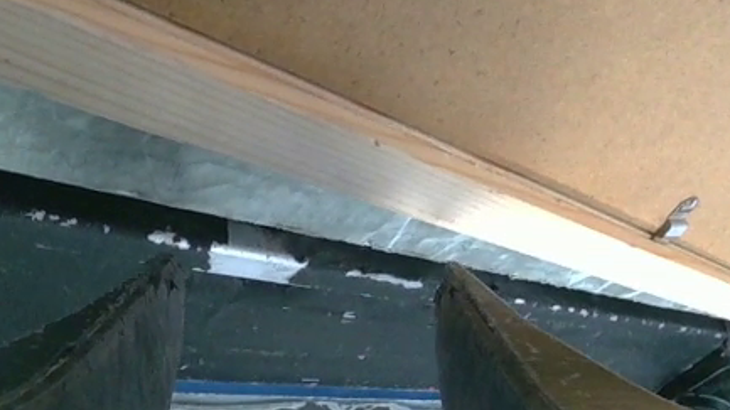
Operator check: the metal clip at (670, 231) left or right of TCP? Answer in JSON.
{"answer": "right"}
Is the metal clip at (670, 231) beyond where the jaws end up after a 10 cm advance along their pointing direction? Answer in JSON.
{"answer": false}
